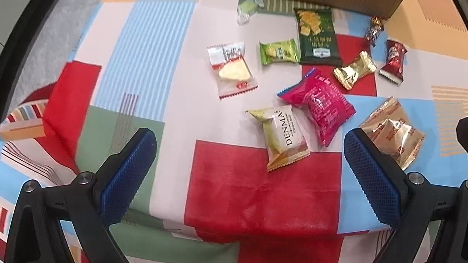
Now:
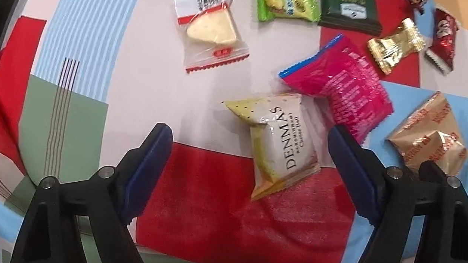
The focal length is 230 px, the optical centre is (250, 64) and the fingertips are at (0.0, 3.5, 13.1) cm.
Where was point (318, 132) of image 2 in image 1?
[306, 129]
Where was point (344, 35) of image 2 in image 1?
[317, 68]
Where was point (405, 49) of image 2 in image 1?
[361, 72]
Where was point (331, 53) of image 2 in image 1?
[309, 80]
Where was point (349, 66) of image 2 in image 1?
[321, 87]
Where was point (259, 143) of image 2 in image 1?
[269, 130]
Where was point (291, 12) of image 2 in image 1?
[282, 58]
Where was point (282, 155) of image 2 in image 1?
[283, 136]
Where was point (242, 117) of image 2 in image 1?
[257, 117]
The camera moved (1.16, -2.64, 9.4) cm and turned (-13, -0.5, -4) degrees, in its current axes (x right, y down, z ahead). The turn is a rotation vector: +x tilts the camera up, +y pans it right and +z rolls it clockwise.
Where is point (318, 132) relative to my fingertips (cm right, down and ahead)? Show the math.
In image 1: (306, 129)
Lens distortion: small
Without the rotation = (306, 129) rotated by (13, 0.5, 4) degrees = (303, 79)
Shift in y = 79 − 132 = -53 px
Pixels from centre = 79 − 64 = 15 px
Depth = (focal length × move down − pixels from centre × move ahead) / shift = (230 × (-2.64) − 15 × 9.4) / (-53) = (-607.2 − 141) / (-53) = -748.2 / (-53) = 14.1 cm
Right of the camera ≈ 4.5 cm
Down from the camera ≈ 4.5 cm
Offset = (right, down, depth) − fingertips = (4.5, 4.5, 14.1) − (0.0, 3.5, 13.1) = (4.5, 1.0, 1.0) cm
Would closing now pinch that exact spot? maybe
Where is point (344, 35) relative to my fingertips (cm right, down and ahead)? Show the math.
In image 1: (317, 68)
Lens distortion: too large to triangulate
Depth ≈ 15.1 cm
Right of the camera ≈ 6.6 cm
Down from the camera ≈ -2.1 cm
Offset = (right, down, depth) − fingertips = (6.6, -2.1, 15.1) − (0.0, 3.5, 13.1) = (6.6, -5.6, 2.0) cm
Would closing now pinch that exact spot? no
